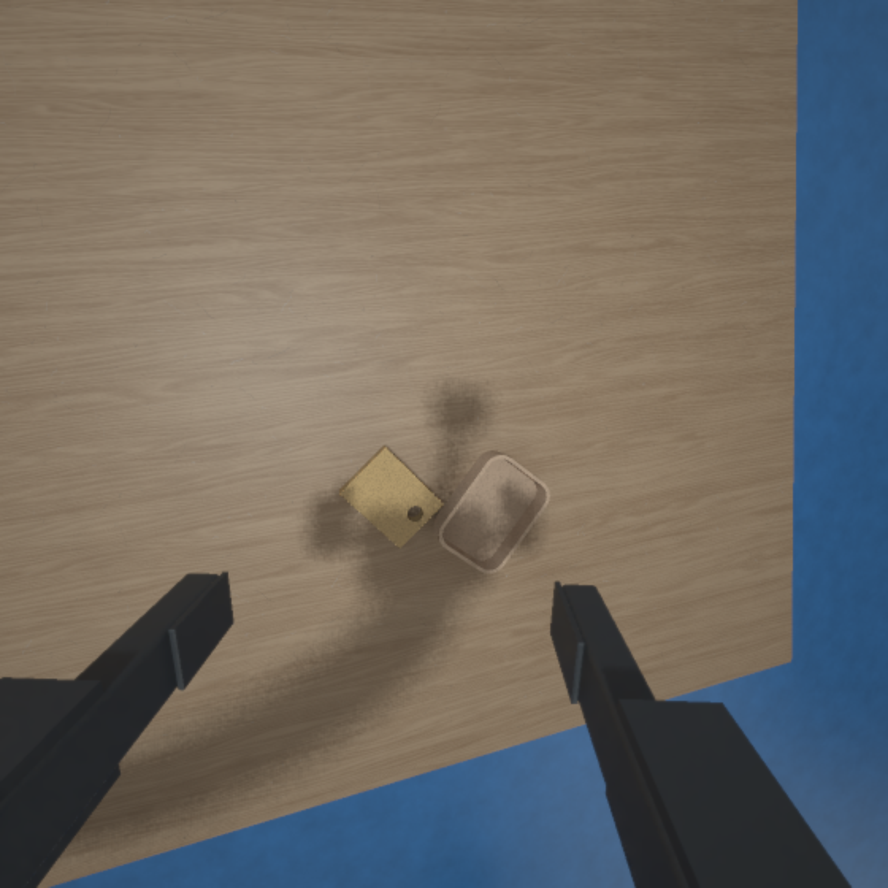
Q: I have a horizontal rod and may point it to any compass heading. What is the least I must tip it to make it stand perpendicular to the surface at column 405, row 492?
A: 90°.
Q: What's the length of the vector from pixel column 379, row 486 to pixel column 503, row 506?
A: 13 cm.
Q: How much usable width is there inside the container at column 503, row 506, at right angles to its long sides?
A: 7 cm.
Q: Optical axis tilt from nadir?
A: 15°.
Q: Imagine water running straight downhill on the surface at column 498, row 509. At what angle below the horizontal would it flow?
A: 0°.
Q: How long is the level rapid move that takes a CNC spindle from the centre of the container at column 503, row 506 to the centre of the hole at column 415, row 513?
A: 7 cm.
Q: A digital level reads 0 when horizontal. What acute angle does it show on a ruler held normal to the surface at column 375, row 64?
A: 90°.
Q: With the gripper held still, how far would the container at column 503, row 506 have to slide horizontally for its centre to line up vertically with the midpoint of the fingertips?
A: 13 cm.
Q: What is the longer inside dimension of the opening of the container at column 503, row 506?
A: 10 cm.
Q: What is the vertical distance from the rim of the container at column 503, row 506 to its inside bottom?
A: 2 cm.
